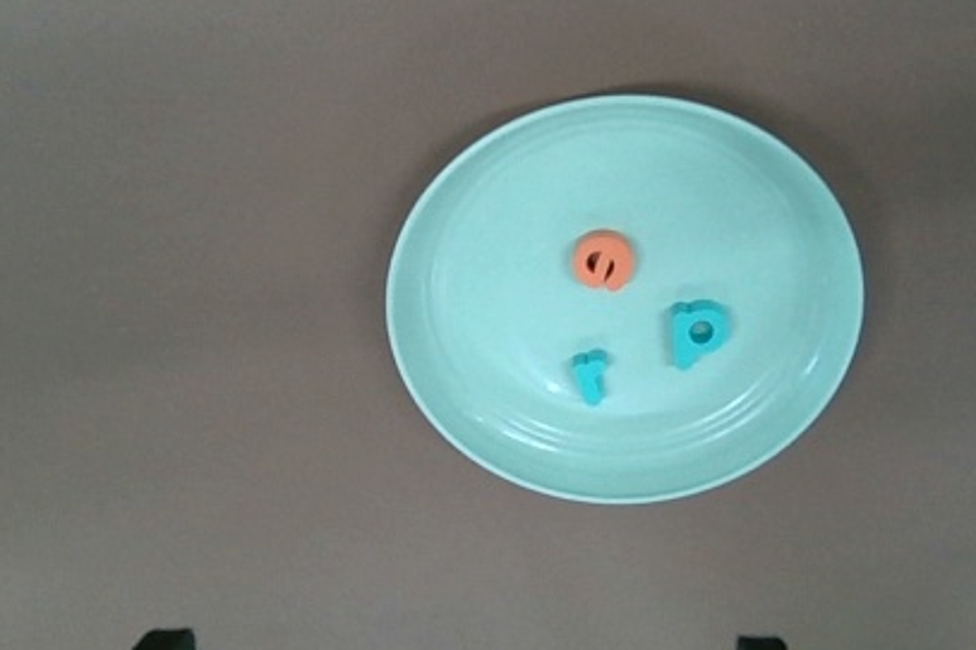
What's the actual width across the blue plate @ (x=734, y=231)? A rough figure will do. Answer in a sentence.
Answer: In reality, the blue plate @ (x=734, y=231) is 20 cm wide.
